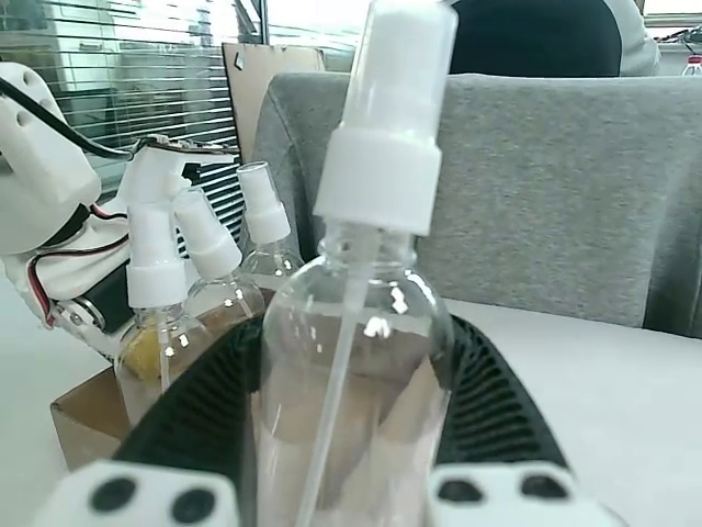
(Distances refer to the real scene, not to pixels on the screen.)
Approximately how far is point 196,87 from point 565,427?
3.823 ft

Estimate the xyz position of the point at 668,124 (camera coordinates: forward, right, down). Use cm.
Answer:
(31.6, 19.5, -8.9)

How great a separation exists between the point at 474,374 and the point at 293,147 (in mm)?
388

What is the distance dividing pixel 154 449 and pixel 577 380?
305 millimetres

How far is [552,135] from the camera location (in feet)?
1.128

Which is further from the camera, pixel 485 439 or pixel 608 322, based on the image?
pixel 608 322

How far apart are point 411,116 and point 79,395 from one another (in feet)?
0.706

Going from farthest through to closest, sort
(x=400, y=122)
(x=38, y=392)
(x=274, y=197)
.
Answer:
1. (x=38, y=392)
2. (x=274, y=197)
3. (x=400, y=122)

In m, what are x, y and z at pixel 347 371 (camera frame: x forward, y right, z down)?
(0.104, -0.003, 0.023)

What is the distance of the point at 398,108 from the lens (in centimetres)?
9.4

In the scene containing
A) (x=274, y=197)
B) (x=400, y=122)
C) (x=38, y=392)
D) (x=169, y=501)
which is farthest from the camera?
(x=38, y=392)

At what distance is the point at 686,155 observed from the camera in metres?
0.319

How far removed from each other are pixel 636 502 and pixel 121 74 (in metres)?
1.193

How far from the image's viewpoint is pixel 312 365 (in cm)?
10.5

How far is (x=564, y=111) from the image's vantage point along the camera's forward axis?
33.6cm

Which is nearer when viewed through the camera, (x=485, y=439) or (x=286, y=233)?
(x=485, y=439)

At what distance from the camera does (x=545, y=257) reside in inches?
14.89

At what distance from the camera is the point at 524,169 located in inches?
14.14

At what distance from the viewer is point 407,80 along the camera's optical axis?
94mm

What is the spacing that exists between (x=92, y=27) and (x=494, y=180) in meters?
1.018

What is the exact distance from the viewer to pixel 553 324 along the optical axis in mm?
385

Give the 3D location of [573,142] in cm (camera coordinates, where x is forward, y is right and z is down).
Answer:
(34.0, 14.5, -8.3)

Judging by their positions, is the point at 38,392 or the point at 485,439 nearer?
the point at 485,439
